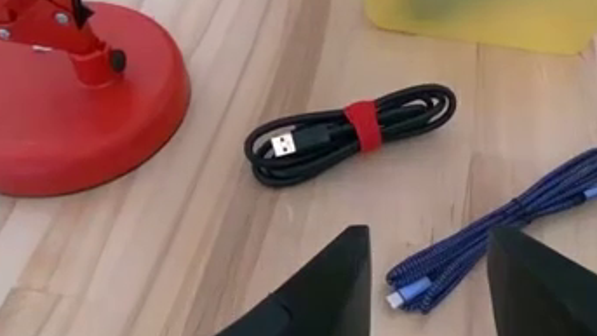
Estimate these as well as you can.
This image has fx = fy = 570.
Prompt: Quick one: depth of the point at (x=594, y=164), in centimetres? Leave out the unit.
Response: 32.2

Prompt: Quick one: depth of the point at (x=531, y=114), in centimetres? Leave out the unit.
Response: 36.9

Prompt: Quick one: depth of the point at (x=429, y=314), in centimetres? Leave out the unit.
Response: 28.9

